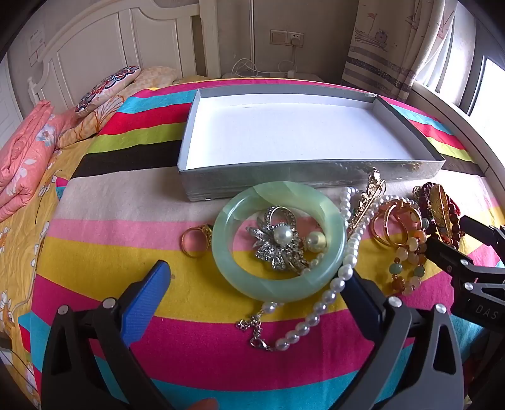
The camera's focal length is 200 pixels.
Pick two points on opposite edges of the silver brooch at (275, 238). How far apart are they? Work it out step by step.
Physical size ≈ 4.1 cm
Endpoints: (266, 209), (286, 269)
Size in pixels = √((286 − 266)² + (269 − 209)²) = 63 px
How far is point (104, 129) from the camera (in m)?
0.226
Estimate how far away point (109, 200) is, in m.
0.148
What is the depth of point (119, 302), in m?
0.064
